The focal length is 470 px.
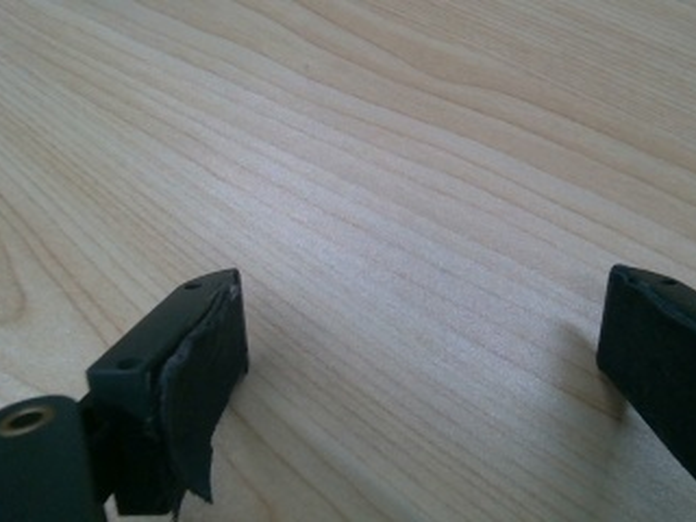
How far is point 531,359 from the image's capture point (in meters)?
0.103

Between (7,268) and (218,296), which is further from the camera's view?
(7,268)

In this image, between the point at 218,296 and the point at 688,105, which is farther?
the point at 688,105

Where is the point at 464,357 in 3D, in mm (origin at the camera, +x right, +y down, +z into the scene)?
(26, 22, 105)

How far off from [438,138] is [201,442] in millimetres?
102

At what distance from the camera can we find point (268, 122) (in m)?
0.141

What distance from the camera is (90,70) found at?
15.7cm

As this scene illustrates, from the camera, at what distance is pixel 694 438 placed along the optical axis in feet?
0.212

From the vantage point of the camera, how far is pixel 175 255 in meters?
0.121

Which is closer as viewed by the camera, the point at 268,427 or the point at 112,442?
the point at 112,442

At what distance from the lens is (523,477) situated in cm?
9.3

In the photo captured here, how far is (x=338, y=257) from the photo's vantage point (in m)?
0.118

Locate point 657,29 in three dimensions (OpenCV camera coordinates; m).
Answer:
(0.106, -0.080, 0.153)

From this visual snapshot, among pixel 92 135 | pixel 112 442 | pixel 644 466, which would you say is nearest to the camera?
pixel 112 442

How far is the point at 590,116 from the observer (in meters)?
0.137

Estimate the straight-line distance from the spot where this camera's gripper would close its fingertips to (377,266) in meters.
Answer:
0.012

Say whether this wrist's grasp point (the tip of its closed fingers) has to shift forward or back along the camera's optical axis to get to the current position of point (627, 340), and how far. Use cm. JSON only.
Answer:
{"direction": "back", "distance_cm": 3.3}

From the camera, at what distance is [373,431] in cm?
9.8

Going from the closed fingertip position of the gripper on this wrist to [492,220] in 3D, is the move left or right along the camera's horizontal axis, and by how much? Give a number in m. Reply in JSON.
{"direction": "right", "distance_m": 0.020}

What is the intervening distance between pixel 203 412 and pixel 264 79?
112mm

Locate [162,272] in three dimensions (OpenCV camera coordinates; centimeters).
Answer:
(-4.5, 0.3, 11.9)

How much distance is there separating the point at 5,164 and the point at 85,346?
65mm

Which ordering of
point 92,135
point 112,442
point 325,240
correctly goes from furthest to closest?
point 92,135 > point 325,240 > point 112,442

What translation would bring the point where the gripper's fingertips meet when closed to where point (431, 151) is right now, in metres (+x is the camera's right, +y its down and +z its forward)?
(0.006, -0.038, 0.022)

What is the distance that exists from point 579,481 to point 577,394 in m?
0.018

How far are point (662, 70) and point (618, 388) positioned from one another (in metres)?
0.111

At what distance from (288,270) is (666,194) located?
0.340ft
